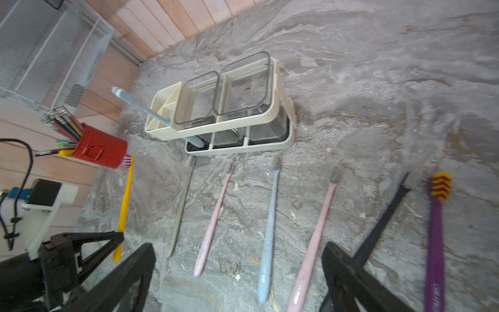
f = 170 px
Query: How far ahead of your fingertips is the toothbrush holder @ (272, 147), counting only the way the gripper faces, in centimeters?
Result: 19.9 cm
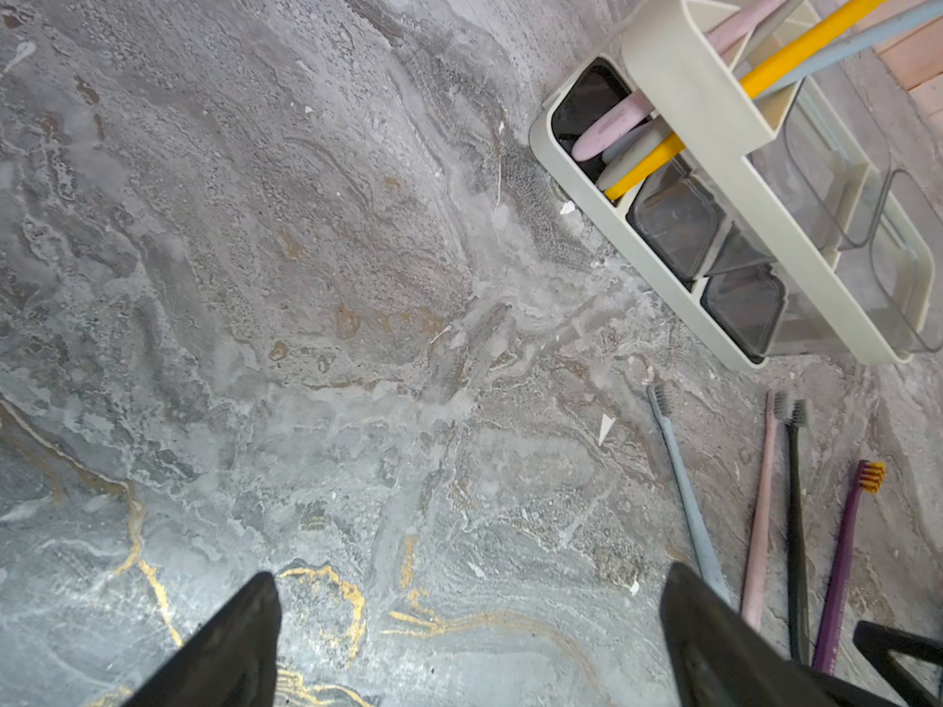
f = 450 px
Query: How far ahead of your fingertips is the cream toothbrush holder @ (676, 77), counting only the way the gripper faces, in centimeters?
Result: 15.1 cm
